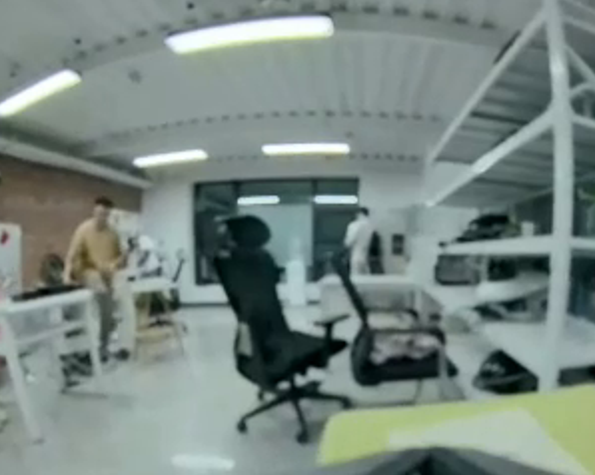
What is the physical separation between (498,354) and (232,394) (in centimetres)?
185.4

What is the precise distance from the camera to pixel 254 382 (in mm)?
1486

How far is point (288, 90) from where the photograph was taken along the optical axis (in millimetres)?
3700

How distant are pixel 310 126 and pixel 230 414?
12.092 ft

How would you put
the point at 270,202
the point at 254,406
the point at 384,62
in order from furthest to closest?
the point at 270,202 → the point at 384,62 → the point at 254,406

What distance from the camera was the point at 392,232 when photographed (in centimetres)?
536.2

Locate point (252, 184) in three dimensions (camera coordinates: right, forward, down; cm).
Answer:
(-82.6, 587.6, -95.8)

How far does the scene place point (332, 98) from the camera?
12.499 ft

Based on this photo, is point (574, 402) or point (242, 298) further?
point (242, 298)

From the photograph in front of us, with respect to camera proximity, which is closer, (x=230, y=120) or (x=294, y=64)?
(x=294, y=64)

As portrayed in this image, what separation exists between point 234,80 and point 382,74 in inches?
63.87

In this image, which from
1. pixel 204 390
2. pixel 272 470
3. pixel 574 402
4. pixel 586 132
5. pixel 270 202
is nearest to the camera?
pixel 574 402

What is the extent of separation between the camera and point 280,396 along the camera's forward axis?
1680mm

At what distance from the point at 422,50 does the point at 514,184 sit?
179.6cm

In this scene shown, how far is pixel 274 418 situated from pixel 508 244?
5.343 feet

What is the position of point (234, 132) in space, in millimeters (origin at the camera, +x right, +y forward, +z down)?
(-927, 4545, -1472)

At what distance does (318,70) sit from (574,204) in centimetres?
303.2

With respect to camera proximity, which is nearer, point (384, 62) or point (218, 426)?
point (218, 426)

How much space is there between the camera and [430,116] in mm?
3873

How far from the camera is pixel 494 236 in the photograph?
165.8 cm

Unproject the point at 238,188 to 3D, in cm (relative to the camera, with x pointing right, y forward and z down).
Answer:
(-108.4, 593.2, -89.3)

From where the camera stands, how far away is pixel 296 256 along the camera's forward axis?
18.554 ft

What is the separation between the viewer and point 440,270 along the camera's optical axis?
5.01m
